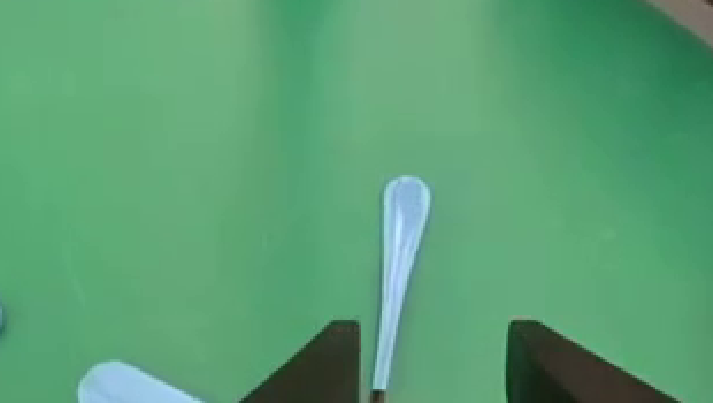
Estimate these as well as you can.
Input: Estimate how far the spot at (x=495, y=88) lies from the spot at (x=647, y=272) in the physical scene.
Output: 13 centimetres
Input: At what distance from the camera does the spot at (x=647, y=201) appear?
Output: 35 centimetres
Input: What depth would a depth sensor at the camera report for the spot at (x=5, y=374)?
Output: 27 centimetres
